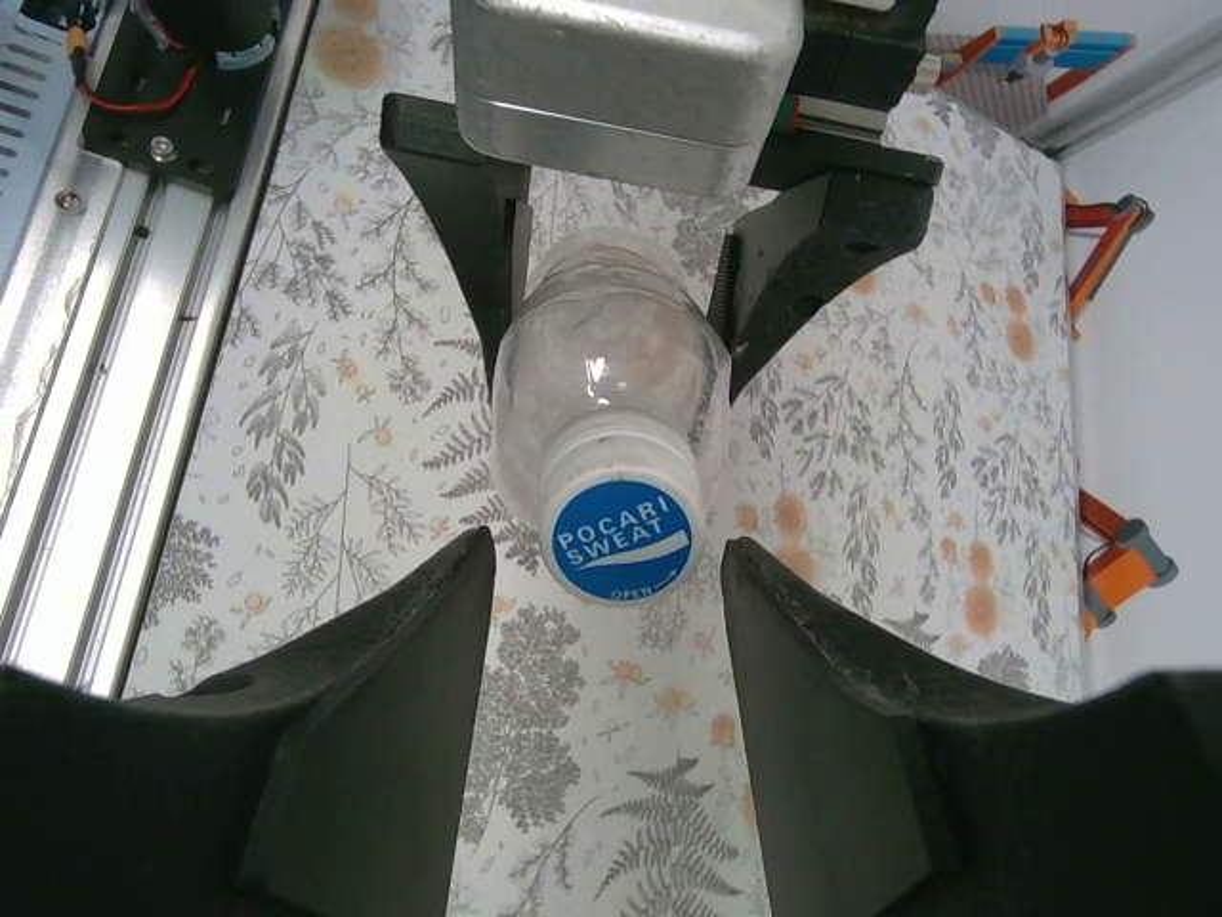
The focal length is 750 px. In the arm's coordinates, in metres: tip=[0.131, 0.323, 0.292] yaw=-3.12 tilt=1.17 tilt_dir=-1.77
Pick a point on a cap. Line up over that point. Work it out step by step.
Cap: pixel (621, 532)
Where the gripper would land: (605, 552)
Gap right in the picture ≈ -0.007 m (as if seen from straight overhead; perspective puts the point's pixel right of the landing spot)
Gap up in the picture ≈ 0.001 m
Picture right, in the arm's axes = (cos(yaw), sin(yaw)) = (cos(-3.12), sin(-3.12)) = (-1.000, -0.022)
Picture up, in the arm's axes = (-sin(yaw), cos(yaw)) = (0.022, -1.000)
Move = gap right * picture right + gap up * picture up = -0.007 * (-1.000, -0.022) + 0.001 * (0.022, -1.000) = (0.007, -0.001) m
New position = tip + move = (0.131, 0.323) + (0.007, -0.001) = (0.138, 0.322) m
Length of the move = sqrt(0.007^2 + (-0.001)^2) = 0.007 m
Lined up already (within 0.02 m)? 0.007 < 0.02, so yes
